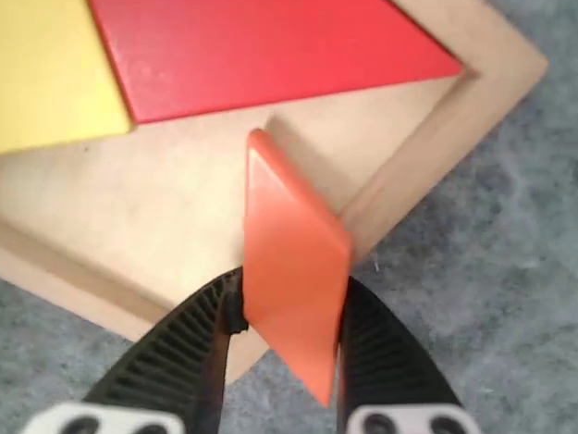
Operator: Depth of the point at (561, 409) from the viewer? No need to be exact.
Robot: 15 centimetres.
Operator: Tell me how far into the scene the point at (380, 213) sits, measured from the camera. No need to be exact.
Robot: 11 centimetres.
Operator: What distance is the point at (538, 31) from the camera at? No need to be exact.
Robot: 9 centimetres.
